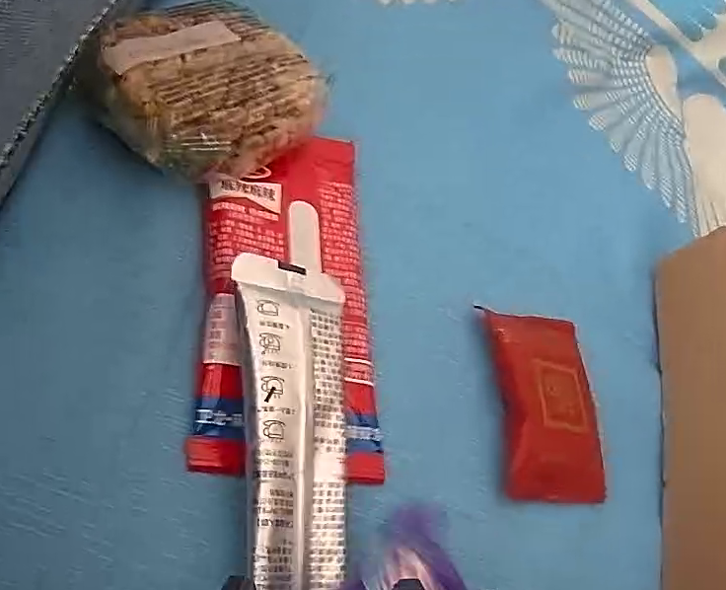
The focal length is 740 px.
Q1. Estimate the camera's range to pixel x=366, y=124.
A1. approximately 31.9 cm

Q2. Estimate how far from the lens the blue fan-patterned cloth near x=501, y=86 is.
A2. approximately 38.7 cm

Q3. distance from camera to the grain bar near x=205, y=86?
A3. approximately 24.2 cm

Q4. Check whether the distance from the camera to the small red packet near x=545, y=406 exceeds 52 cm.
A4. nope

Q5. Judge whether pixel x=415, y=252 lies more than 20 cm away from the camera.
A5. yep

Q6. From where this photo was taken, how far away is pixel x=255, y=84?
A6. approximately 25.1 cm

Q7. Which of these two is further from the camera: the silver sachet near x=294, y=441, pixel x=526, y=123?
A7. pixel x=526, y=123

